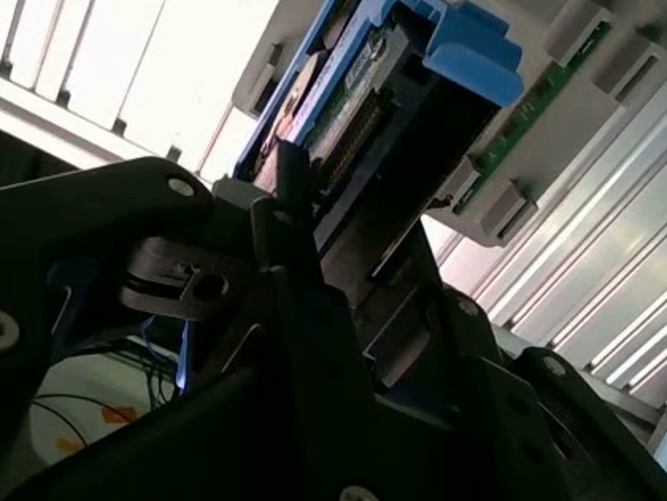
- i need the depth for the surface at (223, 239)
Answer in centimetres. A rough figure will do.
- About 11 cm.
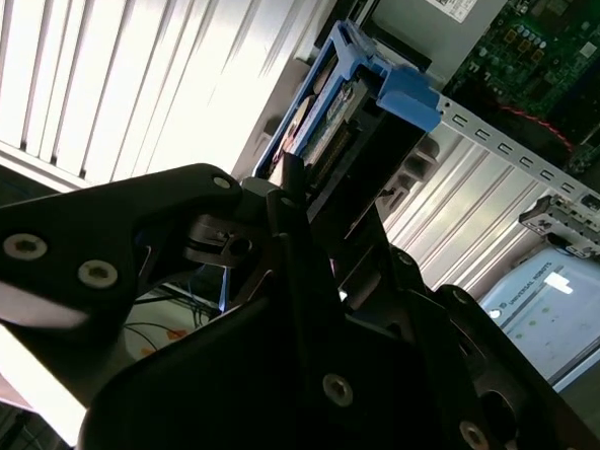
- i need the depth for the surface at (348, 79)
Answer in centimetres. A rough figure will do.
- About 15 cm.
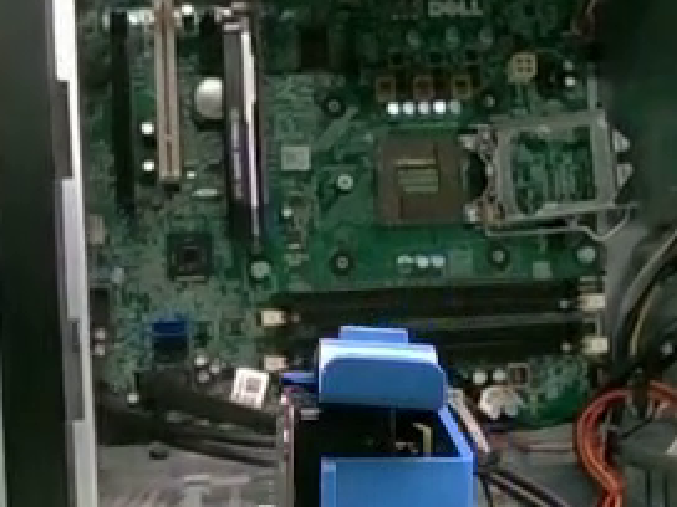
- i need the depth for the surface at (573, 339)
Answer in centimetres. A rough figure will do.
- About 47 cm.
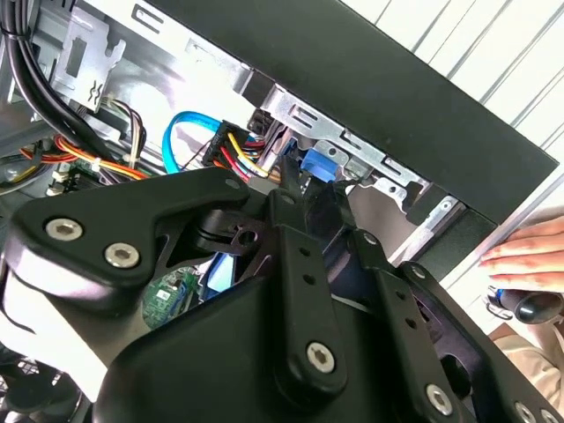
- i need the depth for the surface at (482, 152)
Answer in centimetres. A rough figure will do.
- About 14 cm.
